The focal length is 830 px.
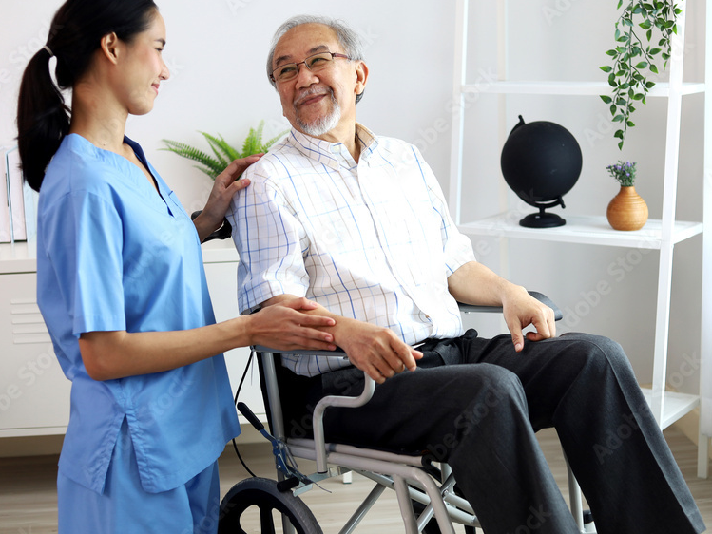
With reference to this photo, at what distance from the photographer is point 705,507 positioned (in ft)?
7.43

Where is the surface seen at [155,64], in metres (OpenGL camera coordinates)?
(-0.34, 0.34, -1.41)

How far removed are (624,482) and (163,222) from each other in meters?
0.92

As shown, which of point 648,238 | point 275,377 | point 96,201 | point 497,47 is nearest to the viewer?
point 96,201

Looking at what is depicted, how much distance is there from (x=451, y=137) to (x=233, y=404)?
1.43m

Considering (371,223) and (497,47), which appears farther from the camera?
(497,47)

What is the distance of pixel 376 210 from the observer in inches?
69.8

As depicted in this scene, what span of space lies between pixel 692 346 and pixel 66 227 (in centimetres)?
215

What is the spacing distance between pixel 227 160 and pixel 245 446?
0.98 metres

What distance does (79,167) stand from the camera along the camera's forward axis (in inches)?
51.5

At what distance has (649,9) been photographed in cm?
216

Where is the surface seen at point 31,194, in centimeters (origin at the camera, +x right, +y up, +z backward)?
(-100, 22, -257)

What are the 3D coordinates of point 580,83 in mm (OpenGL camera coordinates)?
(661, 542, -2407)

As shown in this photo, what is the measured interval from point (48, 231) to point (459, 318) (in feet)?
2.94

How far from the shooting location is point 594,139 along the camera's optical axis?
2758 mm

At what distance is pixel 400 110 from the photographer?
2.75 m

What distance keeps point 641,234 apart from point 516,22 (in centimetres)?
87

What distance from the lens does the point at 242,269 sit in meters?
1.72

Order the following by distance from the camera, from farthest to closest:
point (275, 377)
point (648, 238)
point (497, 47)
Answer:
1. point (497, 47)
2. point (648, 238)
3. point (275, 377)

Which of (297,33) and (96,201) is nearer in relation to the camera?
(96,201)

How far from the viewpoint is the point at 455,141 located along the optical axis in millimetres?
2495

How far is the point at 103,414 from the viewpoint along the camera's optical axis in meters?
1.35

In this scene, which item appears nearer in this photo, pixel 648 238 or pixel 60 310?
pixel 60 310
